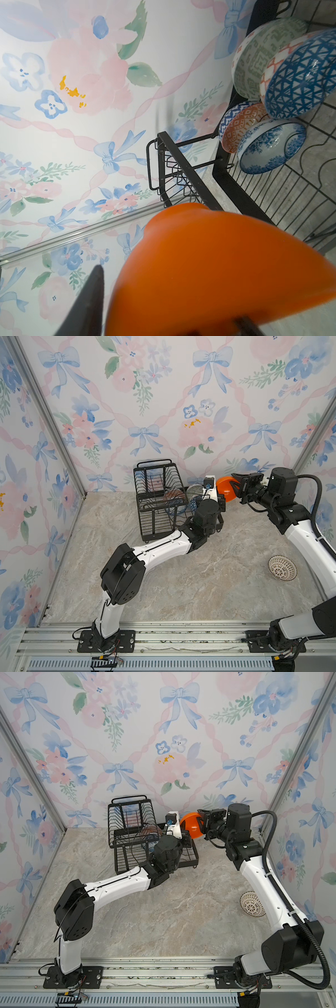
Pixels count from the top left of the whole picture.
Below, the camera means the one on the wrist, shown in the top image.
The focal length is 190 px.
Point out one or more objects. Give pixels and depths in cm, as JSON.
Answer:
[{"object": "bowl", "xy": [207, 276], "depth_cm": 6.7}]

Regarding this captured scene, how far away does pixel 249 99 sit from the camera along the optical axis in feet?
1.347

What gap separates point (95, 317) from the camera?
0.057 meters

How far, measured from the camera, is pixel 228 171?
2.099 ft

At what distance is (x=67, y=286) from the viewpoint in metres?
0.696

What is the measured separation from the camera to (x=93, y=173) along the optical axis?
564mm

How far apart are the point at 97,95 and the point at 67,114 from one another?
0.258 feet

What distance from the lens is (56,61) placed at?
0.300 m

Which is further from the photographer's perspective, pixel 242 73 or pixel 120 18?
pixel 242 73

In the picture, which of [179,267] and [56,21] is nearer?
[179,267]

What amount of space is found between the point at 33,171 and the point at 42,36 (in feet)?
1.073

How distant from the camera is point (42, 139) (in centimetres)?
39.8

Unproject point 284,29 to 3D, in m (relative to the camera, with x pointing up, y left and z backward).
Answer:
(0.194, -0.167, -0.327)

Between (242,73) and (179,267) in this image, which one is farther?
(242,73)

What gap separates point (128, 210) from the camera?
0.847 meters

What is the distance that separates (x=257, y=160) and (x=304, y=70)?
16.9cm

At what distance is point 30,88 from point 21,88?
0.016 meters

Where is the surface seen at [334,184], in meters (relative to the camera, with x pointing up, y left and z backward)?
(-0.026, -0.266, -0.381)
